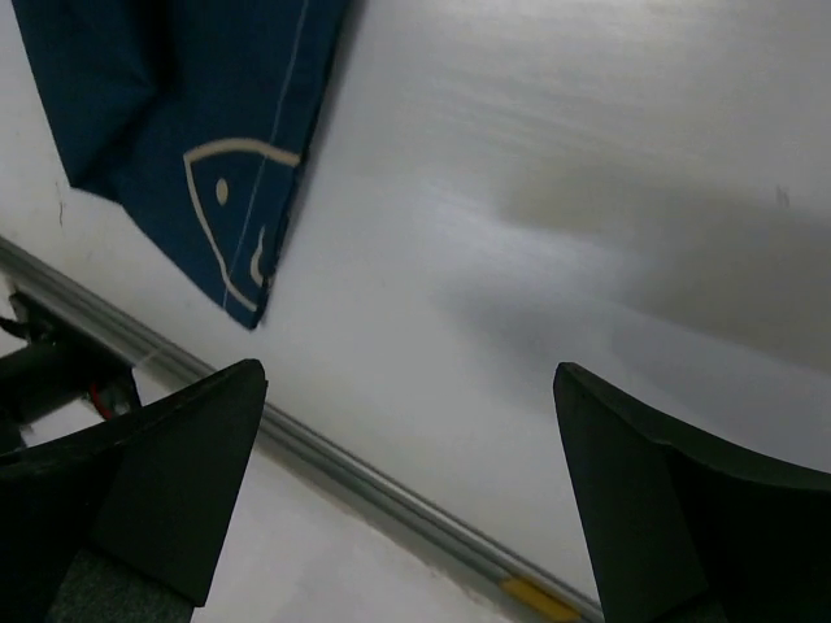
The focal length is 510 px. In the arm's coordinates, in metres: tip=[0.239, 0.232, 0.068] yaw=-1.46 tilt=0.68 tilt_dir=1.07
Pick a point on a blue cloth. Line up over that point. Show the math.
Blue cloth: at (183, 103)
Where the gripper would land: (492, 301)
Error right in the image ≈ -0.156 m
Error up in the image ≈ 0.060 m
Image right, in the arm's axes = (cos(yaw), sin(yaw)) = (cos(-1.46), sin(-1.46)) = (0.111, -0.994)
Image up, in the arm's axes = (-sin(yaw), cos(yaw)) = (0.994, 0.111)
Move = error right × image right + error up × image up = -0.156 × (0.111, -0.994) + 0.060 × (0.994, 0.111) = (0.042, 0.162) m
New position = tip + move = (0.239, 0.232) + (0.042, 0.162) = (0.281, 0.394) m
Distance to move = √(0.042² + 0.162²) = 0.167 m
Lined up before the move (within 0.02 m)? 0.167 ≥ 0.02, so no
